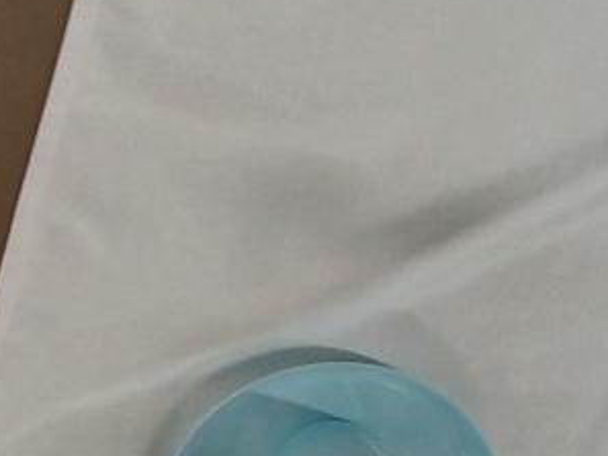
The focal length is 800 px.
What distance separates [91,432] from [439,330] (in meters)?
0.191

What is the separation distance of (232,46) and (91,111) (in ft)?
0.250

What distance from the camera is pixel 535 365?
44.1cm

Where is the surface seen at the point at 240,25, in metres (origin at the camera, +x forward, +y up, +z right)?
(0.386, 0.098, -0.032)

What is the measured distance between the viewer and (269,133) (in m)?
0.397

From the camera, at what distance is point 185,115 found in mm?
389

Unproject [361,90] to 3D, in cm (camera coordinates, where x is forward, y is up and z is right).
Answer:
(40.0, 6.8, 2.7)

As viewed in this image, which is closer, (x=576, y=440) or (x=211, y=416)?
(x=211, y=416)

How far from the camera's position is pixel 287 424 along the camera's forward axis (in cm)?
42.1

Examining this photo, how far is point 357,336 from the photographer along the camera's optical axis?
16.61 inches

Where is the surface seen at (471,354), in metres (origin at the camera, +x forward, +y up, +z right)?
(0.434, -0.067, 0.087)

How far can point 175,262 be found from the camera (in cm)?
40.0

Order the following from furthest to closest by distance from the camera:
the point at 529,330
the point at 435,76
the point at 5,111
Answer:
the point at 529,330
the point at 435,76
the point at 5,111

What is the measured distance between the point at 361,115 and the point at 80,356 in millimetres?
189

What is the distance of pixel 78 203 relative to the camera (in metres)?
0.387

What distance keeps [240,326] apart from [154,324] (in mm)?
45

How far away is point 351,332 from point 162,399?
0.105 metres

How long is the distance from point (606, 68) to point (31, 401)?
33.8cm

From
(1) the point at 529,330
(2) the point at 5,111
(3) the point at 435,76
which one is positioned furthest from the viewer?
(1) the point at 529,330

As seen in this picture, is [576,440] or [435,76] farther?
[576,440]

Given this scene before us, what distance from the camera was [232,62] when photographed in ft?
1.273

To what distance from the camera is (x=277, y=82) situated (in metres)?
0.393

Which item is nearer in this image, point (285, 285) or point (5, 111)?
point (5, 111)
